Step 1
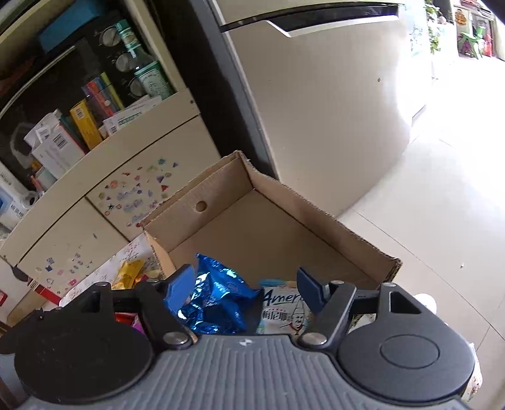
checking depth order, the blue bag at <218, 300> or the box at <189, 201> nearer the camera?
blue bag

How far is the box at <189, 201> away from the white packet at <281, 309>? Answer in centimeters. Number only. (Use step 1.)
21.1

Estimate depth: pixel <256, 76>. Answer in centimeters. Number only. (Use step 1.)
31.4

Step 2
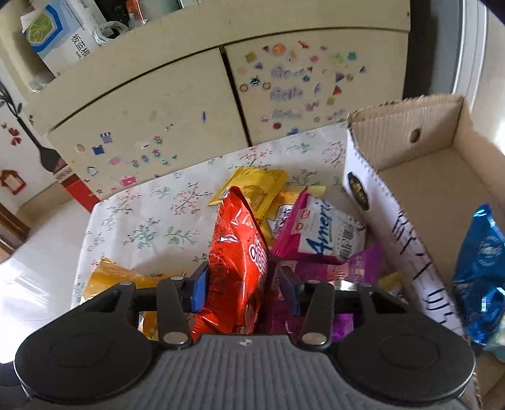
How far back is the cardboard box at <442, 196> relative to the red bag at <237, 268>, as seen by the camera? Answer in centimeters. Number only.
5.9

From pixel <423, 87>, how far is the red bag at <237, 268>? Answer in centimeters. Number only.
45.0

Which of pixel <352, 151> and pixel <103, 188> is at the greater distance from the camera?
pixel <103, 188>

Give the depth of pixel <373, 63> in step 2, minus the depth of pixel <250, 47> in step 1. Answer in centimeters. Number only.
-4.5

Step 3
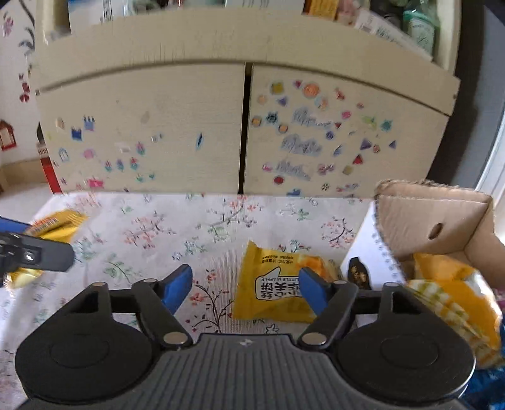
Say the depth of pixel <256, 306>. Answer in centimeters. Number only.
15.1

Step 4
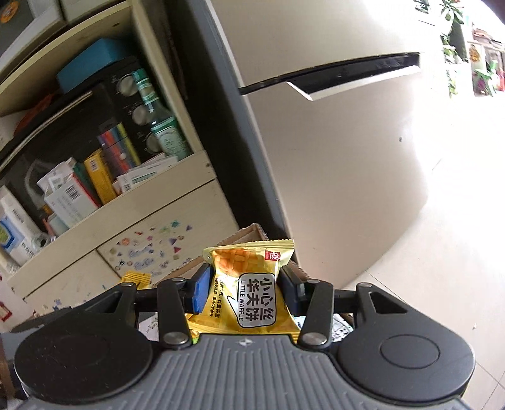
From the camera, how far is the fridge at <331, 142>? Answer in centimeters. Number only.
36.6

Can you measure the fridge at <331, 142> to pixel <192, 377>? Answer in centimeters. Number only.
39.4

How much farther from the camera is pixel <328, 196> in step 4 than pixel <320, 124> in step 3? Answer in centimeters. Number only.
19.2

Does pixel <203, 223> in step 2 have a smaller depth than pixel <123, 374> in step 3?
Nope.

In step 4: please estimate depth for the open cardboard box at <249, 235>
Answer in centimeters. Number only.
36.2

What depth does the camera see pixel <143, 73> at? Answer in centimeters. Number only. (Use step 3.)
18.2

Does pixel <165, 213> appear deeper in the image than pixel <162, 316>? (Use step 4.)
Yep.

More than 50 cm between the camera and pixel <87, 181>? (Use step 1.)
Nope.

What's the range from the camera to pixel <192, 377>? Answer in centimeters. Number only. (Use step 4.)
4.3

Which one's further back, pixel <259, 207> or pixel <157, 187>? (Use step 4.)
pixel <259, 207>

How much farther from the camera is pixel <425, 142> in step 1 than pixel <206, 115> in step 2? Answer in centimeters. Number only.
47.0

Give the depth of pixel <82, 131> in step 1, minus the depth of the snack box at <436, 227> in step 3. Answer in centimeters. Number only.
16.9

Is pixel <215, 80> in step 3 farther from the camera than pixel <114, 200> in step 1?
Nope.

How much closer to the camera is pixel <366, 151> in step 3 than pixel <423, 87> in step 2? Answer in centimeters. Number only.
4.4

